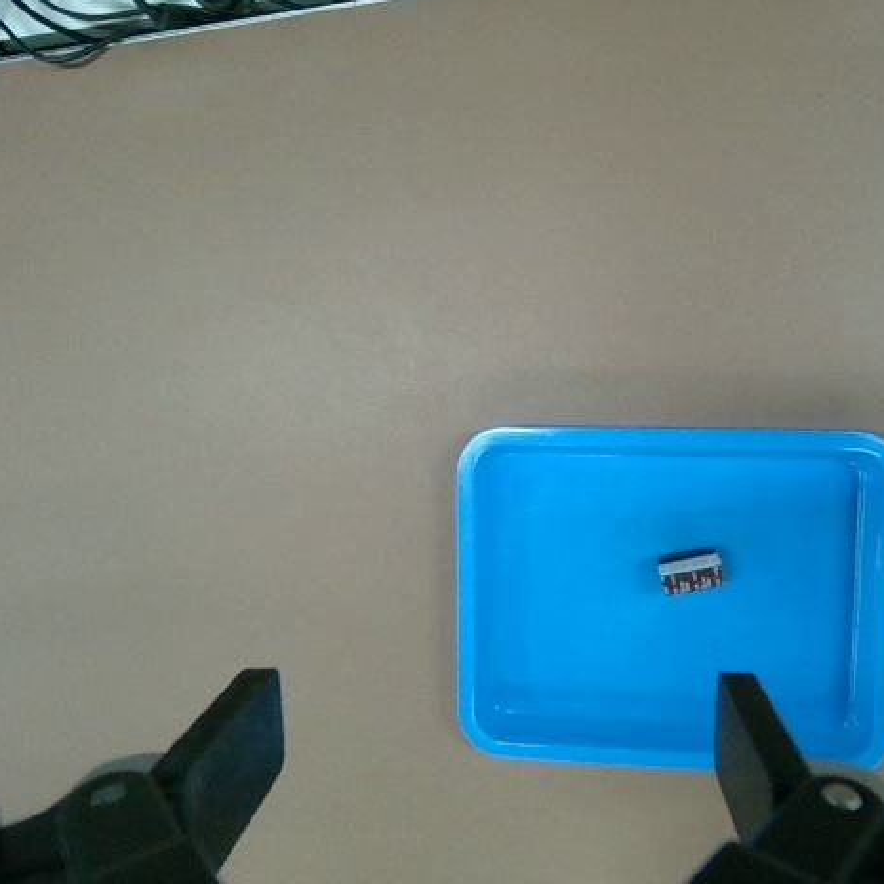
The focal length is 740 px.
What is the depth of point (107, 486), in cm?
63.0
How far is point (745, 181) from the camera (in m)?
0.560
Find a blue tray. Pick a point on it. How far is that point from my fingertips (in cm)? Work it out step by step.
Where the fingertips would meet: pixel (498, 714), depth ~ 16.4 cm
Blue tray: pixel (587, 665), depth ~ 60.0 cm
Forward = object depth - fingertip depth = 60.0 - 16.4 = 43.6 cm
Right of the fingertips ~ 4.5 cm
Down from the fingertips ~ 12.6 cm
Distance = sqrt(forward**2 + right**2 + down**2) = sqrt(43.6**2 + 4.5**2 + 12.6**2) = 45.6 cm
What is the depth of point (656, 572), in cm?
59.0
